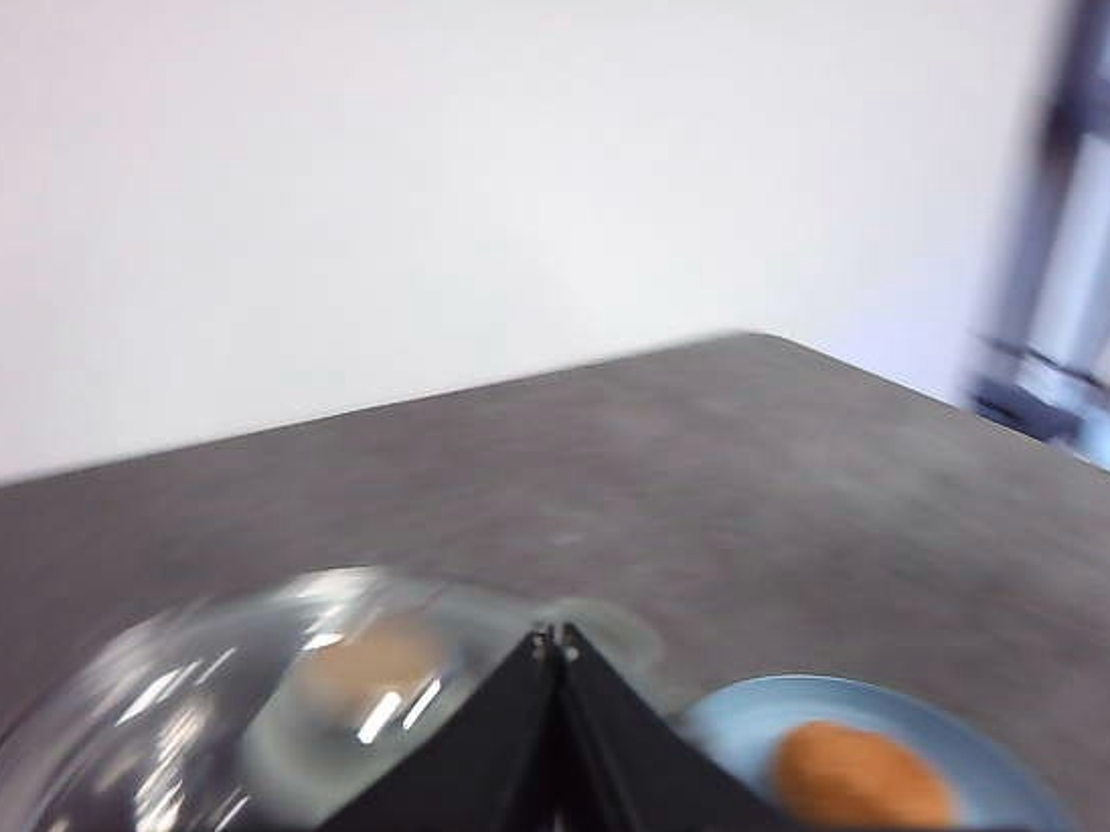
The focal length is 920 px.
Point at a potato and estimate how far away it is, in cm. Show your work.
Pixel: (861, 774)
Edges: (768, 773), (938, 776)
Size in the image = √((938 - 768)² + (776 - 773)²) = 170 px
Physical size ≈ 8.0 cm
Distance from the camera = focal length × physical size / size in the image = 920 × 8.0 / 170 = 43.3 cm
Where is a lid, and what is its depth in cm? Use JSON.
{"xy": [154, 711], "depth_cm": 34.1}
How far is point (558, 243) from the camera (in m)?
0.94
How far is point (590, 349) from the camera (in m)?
1.04
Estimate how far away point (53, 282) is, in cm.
67.8
